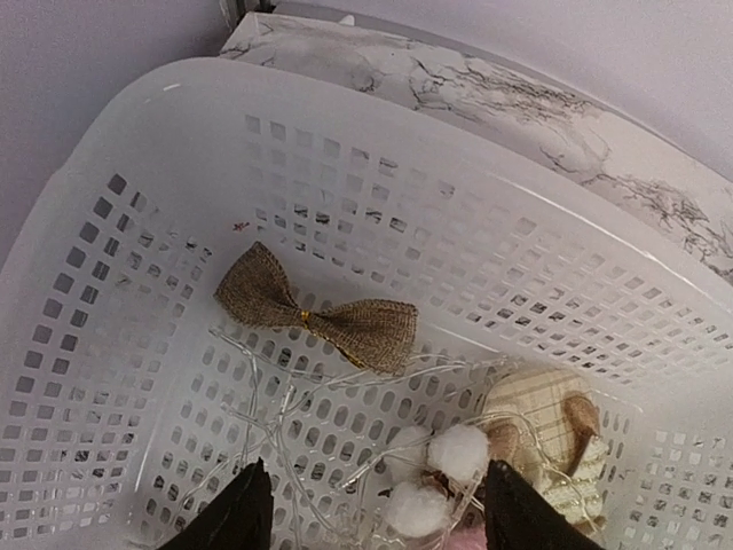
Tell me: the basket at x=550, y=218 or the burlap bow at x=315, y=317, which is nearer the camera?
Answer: the basket
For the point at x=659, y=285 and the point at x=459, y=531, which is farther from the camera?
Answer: the point at x=459, y=531
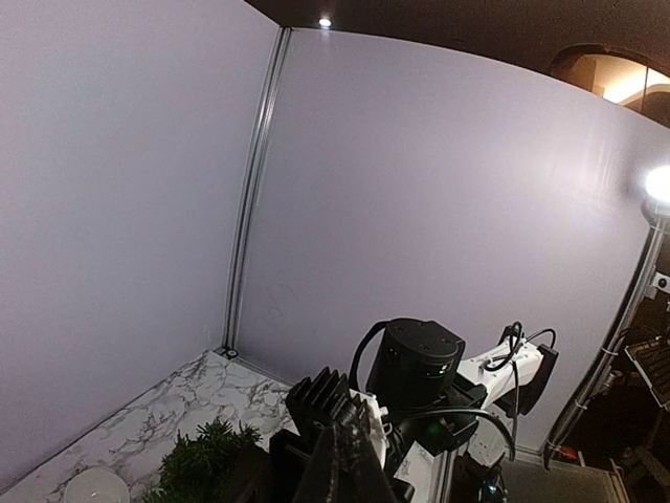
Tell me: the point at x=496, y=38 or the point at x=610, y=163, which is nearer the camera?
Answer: the point at x=610, y=163
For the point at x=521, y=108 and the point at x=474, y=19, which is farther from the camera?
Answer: the point at x=474, y=19
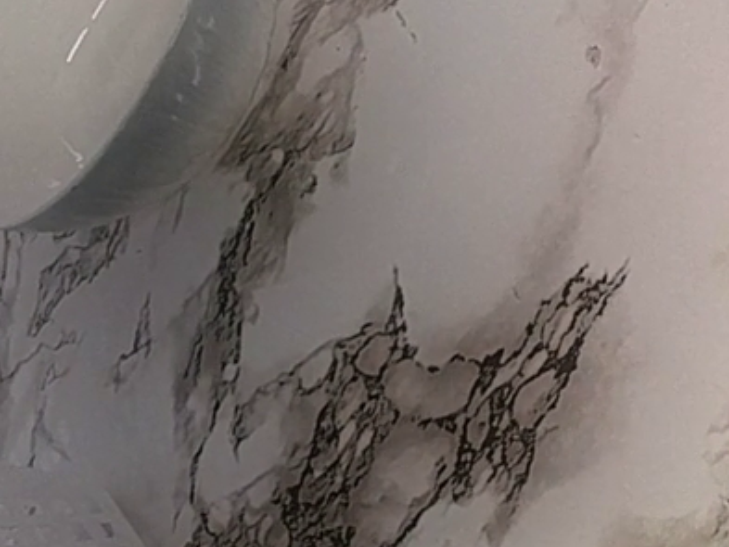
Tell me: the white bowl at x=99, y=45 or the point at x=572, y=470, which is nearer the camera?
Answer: the point at x=572, y=470
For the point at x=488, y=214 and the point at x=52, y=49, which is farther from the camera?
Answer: the point at x=52, y=49
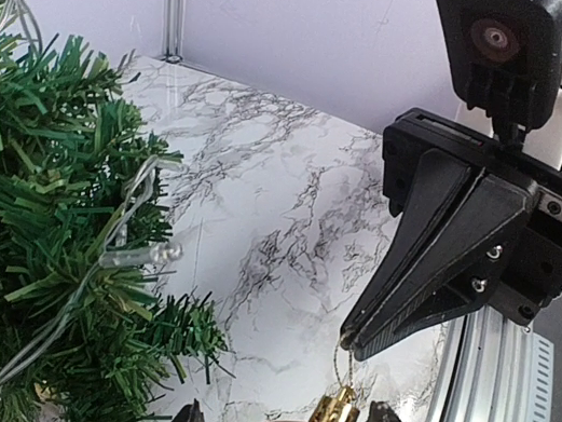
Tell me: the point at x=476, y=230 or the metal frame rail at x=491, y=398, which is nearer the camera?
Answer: the point at x=476, y=230
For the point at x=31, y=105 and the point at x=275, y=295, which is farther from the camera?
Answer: the point at x=275, y=295
